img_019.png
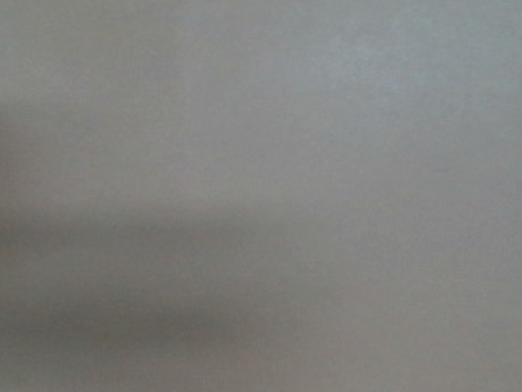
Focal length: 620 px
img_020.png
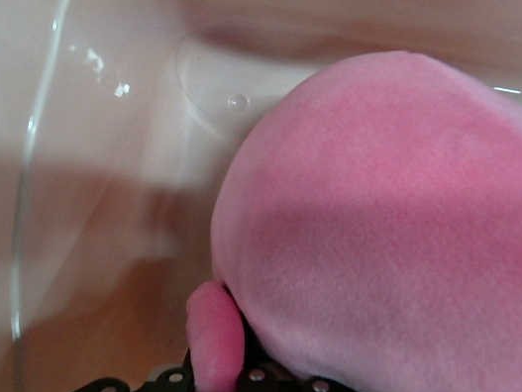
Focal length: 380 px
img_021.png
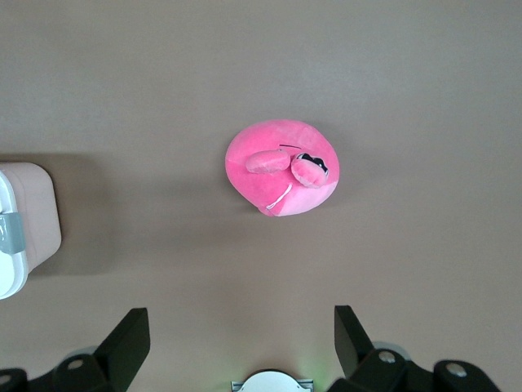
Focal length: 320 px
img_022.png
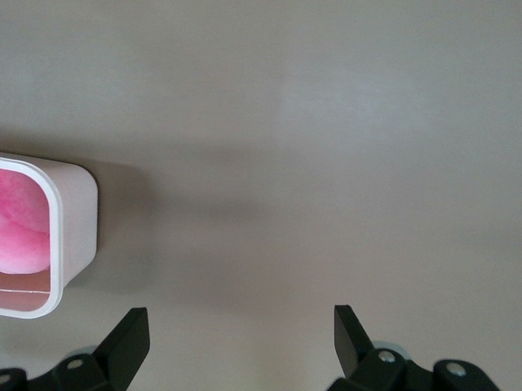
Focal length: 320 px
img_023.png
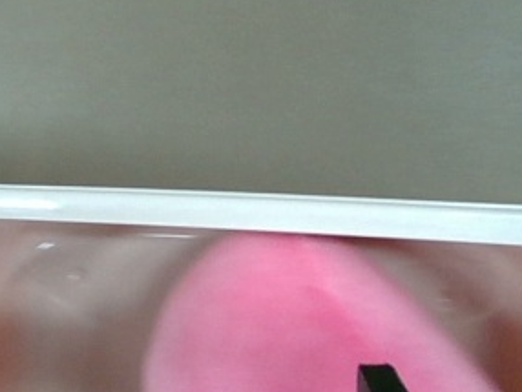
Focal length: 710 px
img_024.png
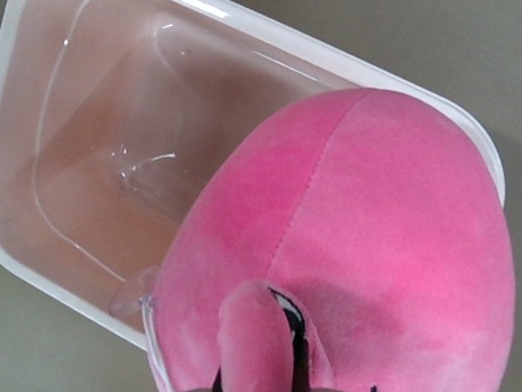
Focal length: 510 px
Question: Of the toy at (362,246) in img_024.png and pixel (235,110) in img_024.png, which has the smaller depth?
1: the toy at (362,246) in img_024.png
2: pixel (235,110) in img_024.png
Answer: 1

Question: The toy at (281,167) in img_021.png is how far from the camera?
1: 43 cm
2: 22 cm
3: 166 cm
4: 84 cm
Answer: 1

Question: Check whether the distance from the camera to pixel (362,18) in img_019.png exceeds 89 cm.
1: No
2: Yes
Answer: 1

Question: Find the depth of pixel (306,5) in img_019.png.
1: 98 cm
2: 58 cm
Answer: 2

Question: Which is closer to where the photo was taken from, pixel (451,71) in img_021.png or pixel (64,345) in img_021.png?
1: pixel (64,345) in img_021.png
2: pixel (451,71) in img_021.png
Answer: 2

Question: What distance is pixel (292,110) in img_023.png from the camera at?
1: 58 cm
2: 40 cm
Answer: 2

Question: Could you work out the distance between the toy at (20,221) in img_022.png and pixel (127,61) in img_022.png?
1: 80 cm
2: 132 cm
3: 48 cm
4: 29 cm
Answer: 4

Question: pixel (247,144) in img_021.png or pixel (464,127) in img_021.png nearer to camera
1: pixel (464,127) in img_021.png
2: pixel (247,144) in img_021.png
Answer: 2

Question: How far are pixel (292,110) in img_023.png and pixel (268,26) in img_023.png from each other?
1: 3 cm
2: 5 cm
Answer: 2

